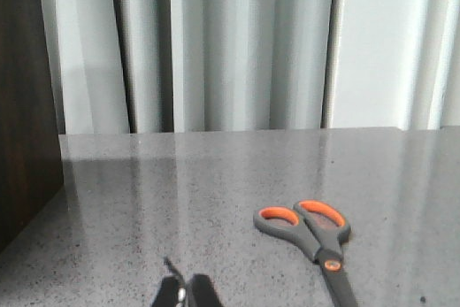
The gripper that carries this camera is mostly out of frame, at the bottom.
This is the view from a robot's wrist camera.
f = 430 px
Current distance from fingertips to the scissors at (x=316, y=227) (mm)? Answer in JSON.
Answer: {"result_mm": 266}
